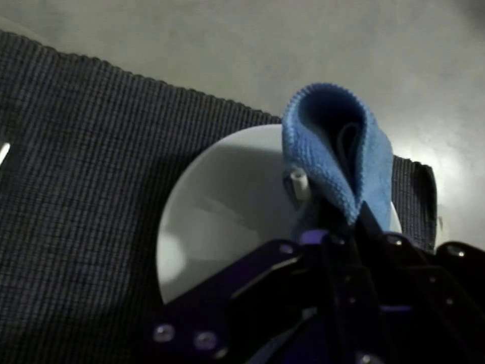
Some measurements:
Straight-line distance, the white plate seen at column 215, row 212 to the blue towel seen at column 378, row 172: 3in.
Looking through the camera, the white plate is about 8in away.
